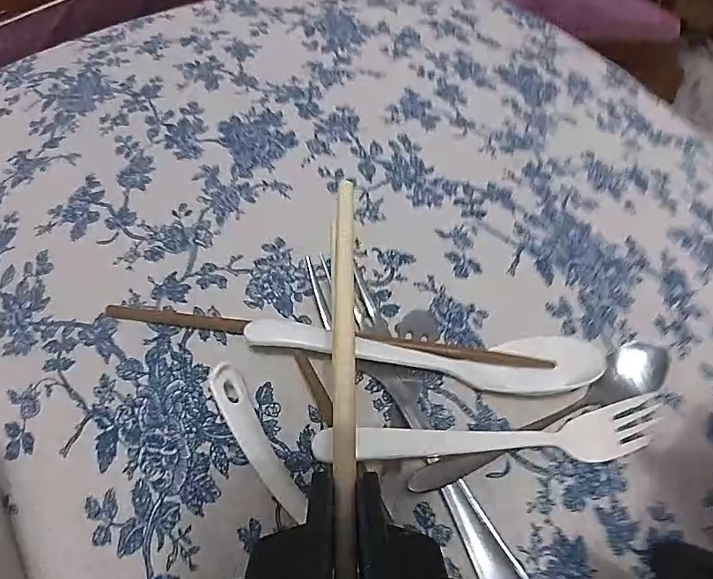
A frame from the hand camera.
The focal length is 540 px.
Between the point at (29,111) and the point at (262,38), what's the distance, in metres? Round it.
0.21 metres
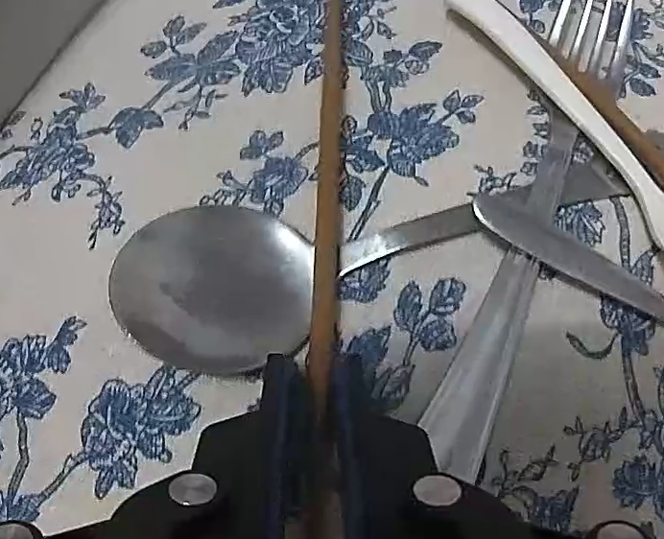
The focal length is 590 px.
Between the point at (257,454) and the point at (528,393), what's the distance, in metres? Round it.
0.07 metres
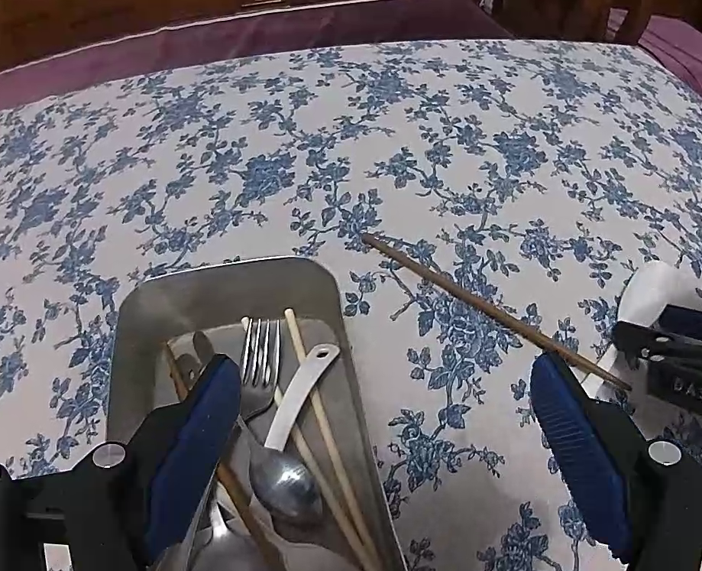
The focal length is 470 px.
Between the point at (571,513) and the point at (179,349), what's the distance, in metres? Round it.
0.24 metres
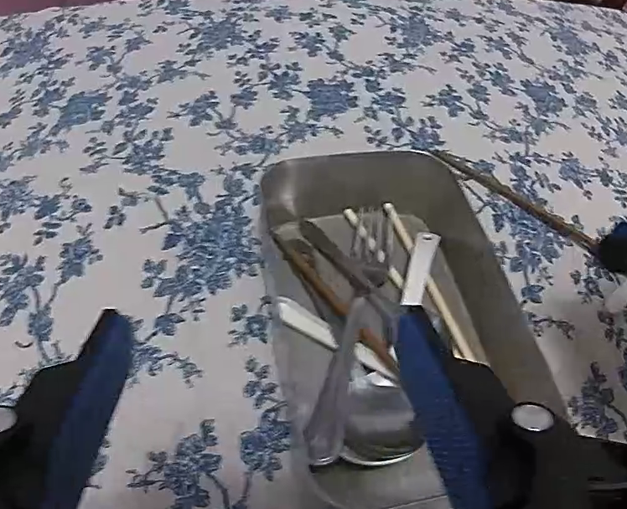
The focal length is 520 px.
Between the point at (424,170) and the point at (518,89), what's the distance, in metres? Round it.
0.25 metres
